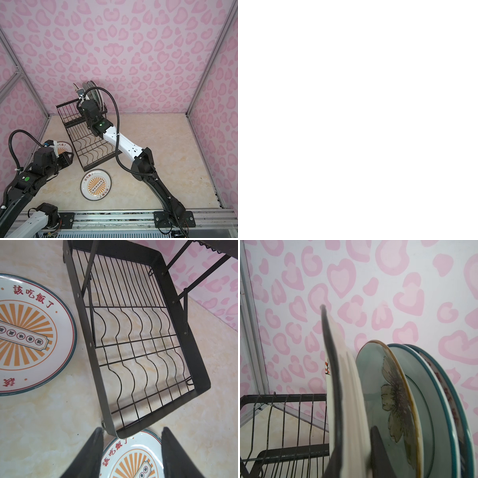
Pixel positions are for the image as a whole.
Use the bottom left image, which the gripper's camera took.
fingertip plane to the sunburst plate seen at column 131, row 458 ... 10 cm
